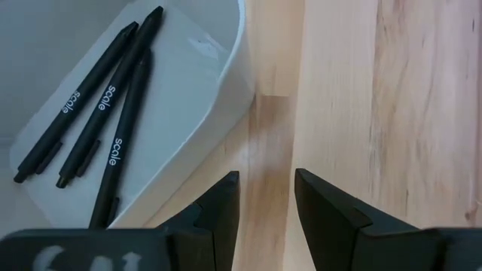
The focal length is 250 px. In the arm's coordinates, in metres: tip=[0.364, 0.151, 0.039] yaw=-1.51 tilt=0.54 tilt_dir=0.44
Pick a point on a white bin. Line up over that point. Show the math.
White bin: pixel (59, 32)
Where the gripper would land: (274, 179)
Error right in the picture ≈ -0.130 m
Error up in the picture ≈ 0.093 m
Picture right, in the arm's axes = (cos(yaw), sin(yaw)) = (cos(-1.51), sin(-1.51)) = (0.061, -0.998)
Picture up, in the arm's axes = (-sin(yaw), cos(yaw)) = (0.998, 0.061)
Move = error right × picture right + error up × picture up = -0.130 × (0.061, -0.998) + 0.093 × (0.998, 0.061) = (0.085, 0.135) m
New position = tip + move = (0.364, 0.151) + (0.085, 0.135) = (0.449, 0.286) m
Length of the move = √(0.085² + 0.135²) = 0.160 m
Lined up to begin with (within 0.02 m)? 0.160 ≥ 0.02, so no
